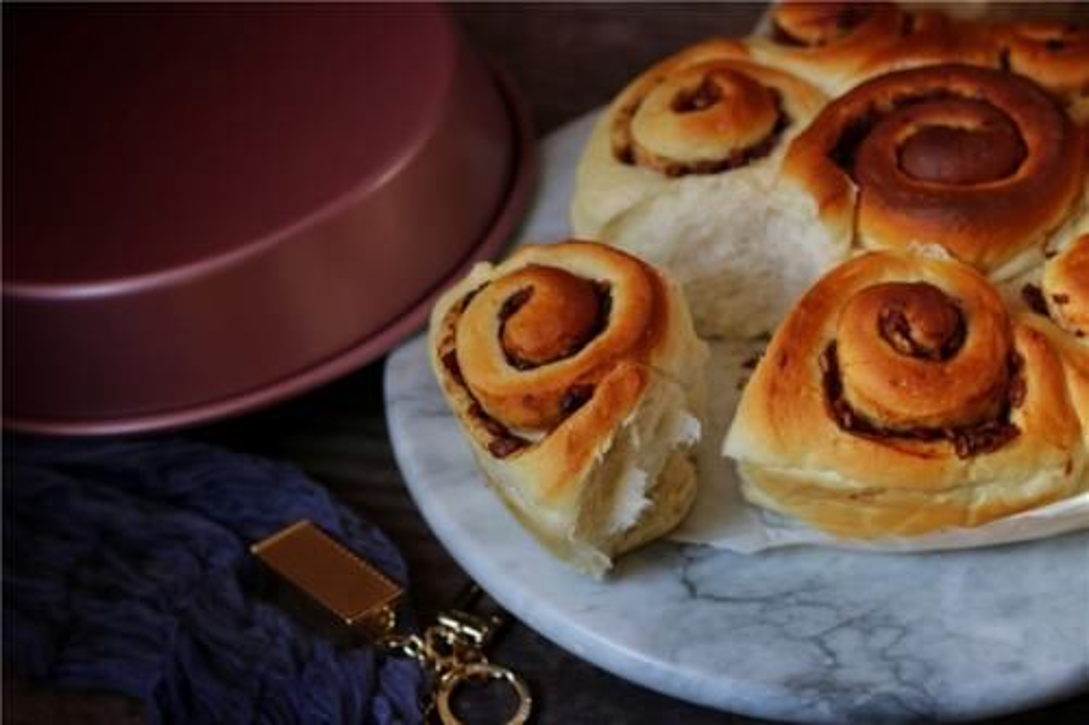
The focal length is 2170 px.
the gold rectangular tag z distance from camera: 59.7 cm.
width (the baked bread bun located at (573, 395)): 8.2 cm.
